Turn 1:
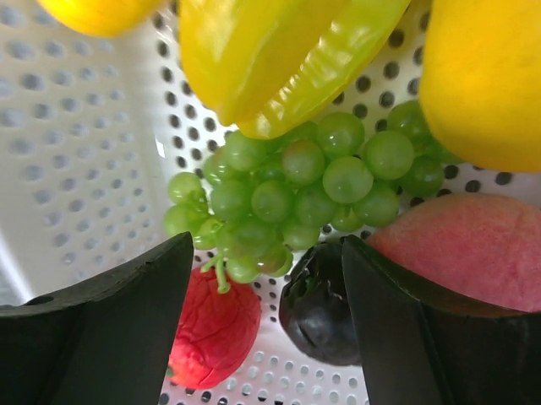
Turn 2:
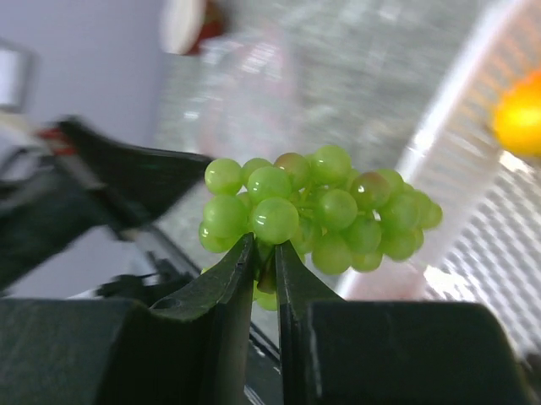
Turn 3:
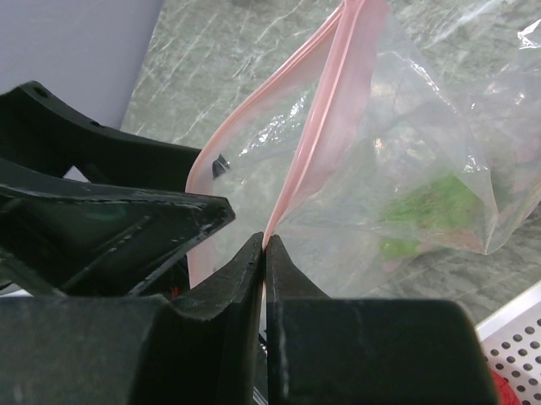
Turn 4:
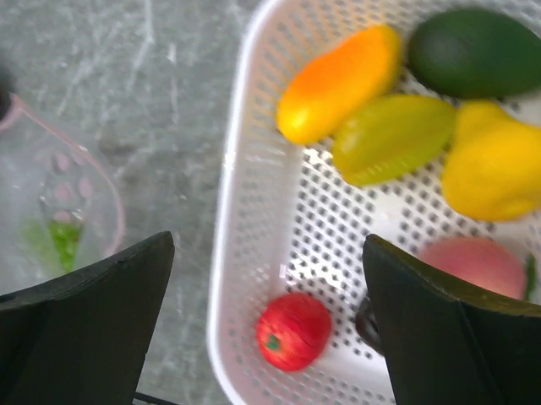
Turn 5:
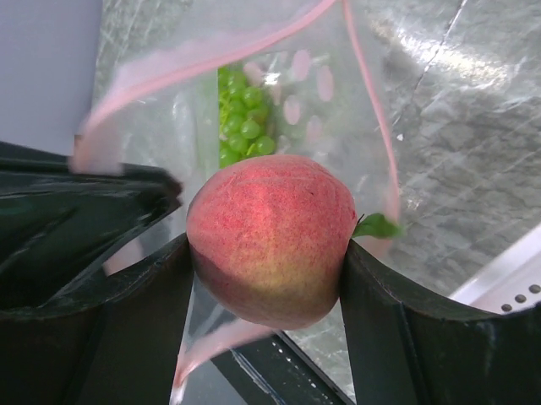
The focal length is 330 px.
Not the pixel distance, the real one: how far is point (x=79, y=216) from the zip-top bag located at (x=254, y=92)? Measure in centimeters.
About 24.4cm
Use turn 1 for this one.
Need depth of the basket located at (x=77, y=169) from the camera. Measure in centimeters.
About 15.3cm
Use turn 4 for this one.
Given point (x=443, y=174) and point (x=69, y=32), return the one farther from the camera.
Point (x=69, y=32)
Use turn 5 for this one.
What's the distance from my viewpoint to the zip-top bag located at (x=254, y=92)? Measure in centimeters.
About 33.1cm
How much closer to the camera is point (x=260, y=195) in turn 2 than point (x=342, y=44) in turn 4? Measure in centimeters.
12.2cm
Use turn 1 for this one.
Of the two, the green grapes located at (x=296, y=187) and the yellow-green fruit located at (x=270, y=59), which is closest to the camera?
The yellow-green fruit
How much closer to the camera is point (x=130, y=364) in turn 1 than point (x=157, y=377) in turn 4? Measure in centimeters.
32.4cm
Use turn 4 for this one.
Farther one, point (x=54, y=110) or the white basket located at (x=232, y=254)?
Point (x=54, y=110)
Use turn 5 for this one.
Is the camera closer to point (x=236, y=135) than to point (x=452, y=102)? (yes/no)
No
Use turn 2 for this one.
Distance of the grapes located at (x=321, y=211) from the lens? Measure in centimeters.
About 14.9cm
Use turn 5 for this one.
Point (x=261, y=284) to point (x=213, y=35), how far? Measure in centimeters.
About 35.3cm
